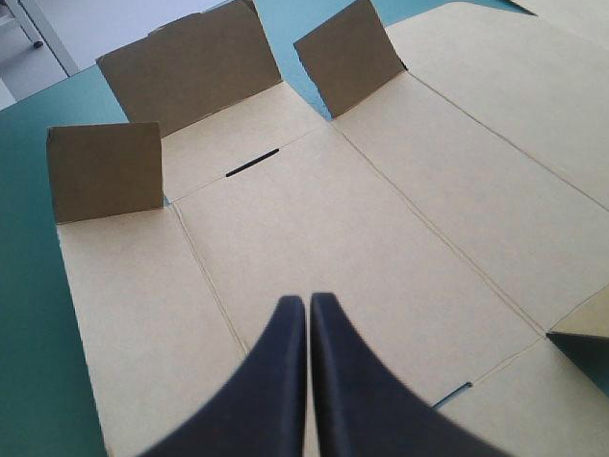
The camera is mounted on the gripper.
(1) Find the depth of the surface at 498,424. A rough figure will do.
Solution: About 30 centimeters
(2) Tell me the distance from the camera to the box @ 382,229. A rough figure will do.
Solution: About 40 centimeters
